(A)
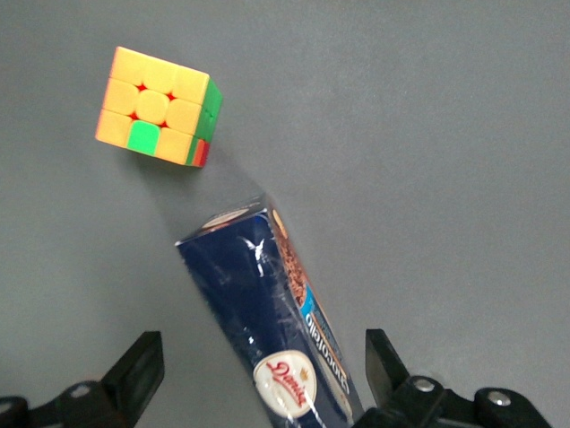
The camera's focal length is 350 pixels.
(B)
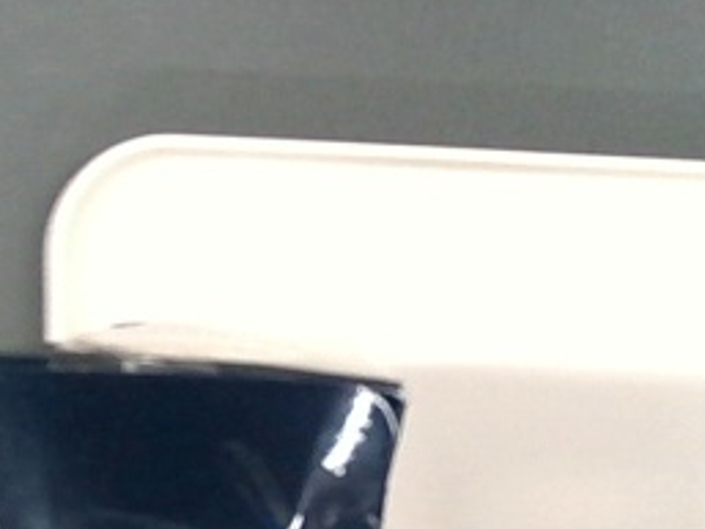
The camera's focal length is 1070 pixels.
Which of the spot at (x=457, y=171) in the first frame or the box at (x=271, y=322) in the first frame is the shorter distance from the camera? box at (x=271, y=322) in the first frame
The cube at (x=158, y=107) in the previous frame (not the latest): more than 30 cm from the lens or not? no
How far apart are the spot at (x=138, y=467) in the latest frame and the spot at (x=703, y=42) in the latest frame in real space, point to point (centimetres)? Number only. 22
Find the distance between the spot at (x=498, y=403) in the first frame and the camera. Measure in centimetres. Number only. 9
